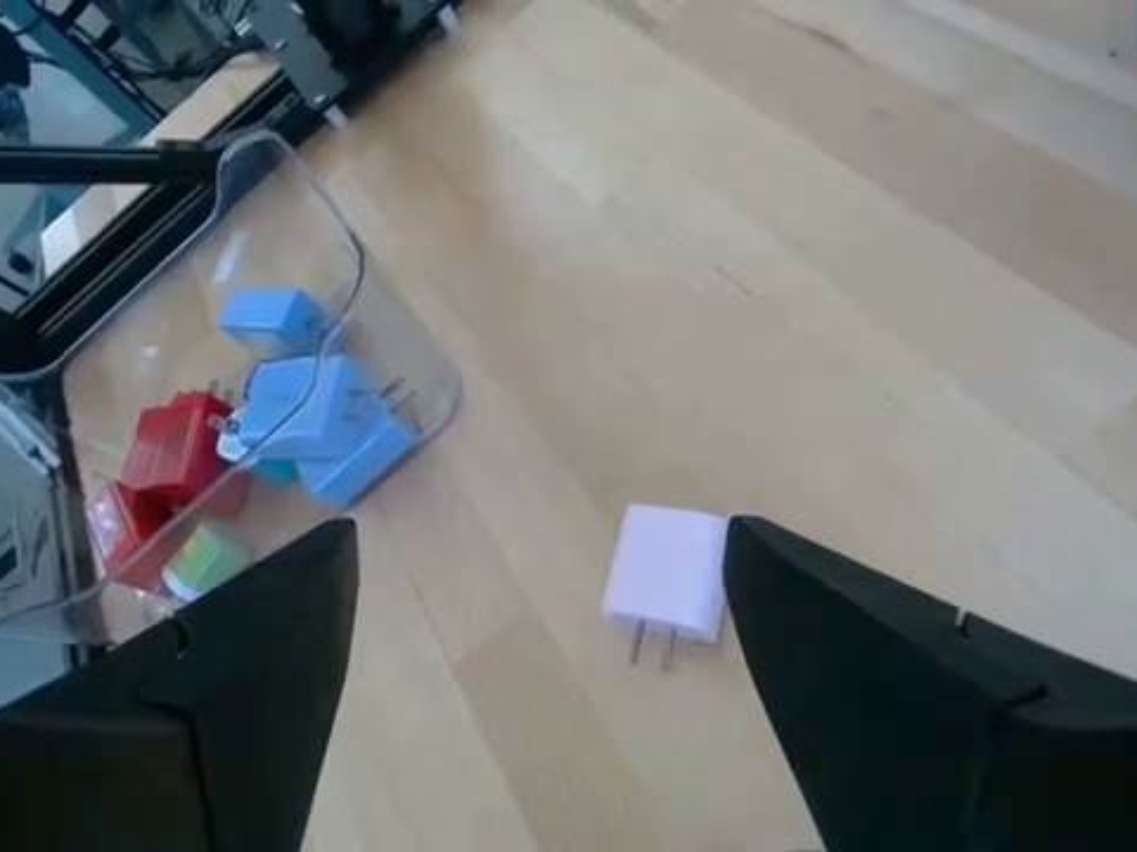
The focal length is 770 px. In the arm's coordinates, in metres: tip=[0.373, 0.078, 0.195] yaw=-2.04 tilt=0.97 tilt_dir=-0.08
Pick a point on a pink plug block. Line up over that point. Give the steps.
Pink plug block: pixel (662, 595)
Where the gripper would land: (797, 728)
Error right in the picture ≈ -0.036 m
Error up in the picture ≈ 0.047 m
Picture right, in the arm's axes = (cos(yaw), sin(yaw)) = (cos(-2.04), sin(-2.04)) = (-0.452, -0.892)
Picture up, in the arm's axes = (-sin(yaw), cos(yaw)) = (0.892, -0.452)
Move = error right × picture right + error up × picture up = -0.036 × (-0.452, -0.892) + 0.047 × (0.892, -0.452) = (0.058, 0.011) m
Target = tip + move = (0.373, 0.078) + (0.058, 0.011) = (0.431, 0.089) m
Distance to move = √(0.058² + 0.011²) = 0.059 m
Lined up before moving (within 0.02 m)? 0.059 ≥ 0.02, so no
